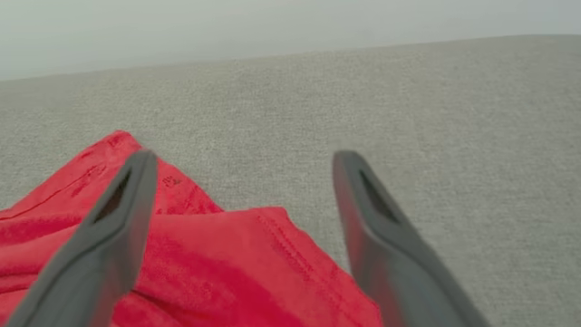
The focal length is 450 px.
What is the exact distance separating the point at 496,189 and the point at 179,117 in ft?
0.81

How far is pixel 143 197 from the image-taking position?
9.0 cm

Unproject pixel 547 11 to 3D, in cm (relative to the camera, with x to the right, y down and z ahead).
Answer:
(34.9, -20.9, 62.8)

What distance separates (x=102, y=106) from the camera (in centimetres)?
41.0

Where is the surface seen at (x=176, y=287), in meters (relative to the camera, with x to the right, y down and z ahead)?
(-0.060, 0.064, 0.228)

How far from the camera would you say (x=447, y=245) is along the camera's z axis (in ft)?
0.87

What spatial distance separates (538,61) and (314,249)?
313 mm

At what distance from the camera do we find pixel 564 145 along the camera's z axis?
0.33 meters

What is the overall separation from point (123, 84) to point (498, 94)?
35.7 centimetres

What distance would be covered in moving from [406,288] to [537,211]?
24.1cm

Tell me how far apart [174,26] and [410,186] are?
472 millimetres

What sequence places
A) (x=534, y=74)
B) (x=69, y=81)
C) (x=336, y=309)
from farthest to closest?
(x=69, y=81) > (x=534, y=74) > (x=336, y=309)

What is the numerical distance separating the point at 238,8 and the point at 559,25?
449 millimetres

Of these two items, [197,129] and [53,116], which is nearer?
[197,129]

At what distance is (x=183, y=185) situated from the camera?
29.8cm

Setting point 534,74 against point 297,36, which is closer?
point 534,74

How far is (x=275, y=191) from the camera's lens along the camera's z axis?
302 mm

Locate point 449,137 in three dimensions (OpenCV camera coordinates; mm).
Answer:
(115, -20, 337)

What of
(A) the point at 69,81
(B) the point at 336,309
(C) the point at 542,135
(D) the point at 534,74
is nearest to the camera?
(B) the point at 336,309

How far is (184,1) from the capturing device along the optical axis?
0.61 meters

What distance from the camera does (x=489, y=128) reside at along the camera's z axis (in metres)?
0.34

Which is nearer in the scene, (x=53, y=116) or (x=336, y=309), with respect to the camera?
(x=336, y=309)

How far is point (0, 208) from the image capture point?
1.003ft
